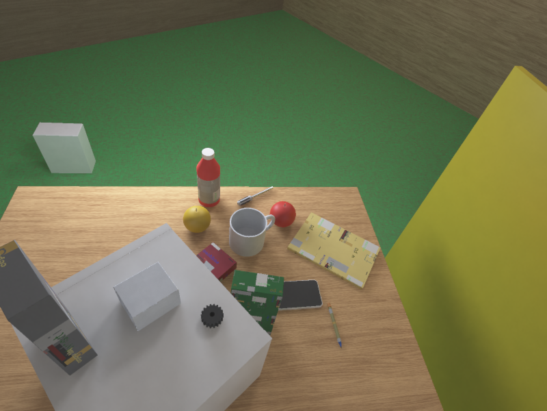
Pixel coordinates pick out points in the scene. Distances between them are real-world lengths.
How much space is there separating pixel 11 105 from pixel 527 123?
109.32 inches

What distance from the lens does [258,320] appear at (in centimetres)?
68.5

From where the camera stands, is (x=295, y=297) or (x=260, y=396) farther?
(x=295, y=297)

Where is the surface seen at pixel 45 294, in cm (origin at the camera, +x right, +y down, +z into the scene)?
(-23.1, 9.1, 34.4)

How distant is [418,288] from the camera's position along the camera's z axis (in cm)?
123.0

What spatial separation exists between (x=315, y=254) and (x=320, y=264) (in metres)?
0.031

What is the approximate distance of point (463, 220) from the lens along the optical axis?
3.295 ft

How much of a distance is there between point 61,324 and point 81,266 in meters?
0.450

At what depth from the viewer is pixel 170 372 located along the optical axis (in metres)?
0.479

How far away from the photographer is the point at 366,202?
205.5cm

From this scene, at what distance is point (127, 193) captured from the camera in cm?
94.6

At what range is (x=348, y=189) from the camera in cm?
107.0

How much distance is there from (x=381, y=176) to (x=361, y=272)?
150.1 cm

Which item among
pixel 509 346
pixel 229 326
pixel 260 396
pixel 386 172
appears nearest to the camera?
pixel 229 326

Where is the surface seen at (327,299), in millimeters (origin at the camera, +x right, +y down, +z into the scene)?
(130, 224, 808)

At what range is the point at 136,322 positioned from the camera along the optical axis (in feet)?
1.611

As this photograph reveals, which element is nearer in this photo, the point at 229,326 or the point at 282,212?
the point at 229,326
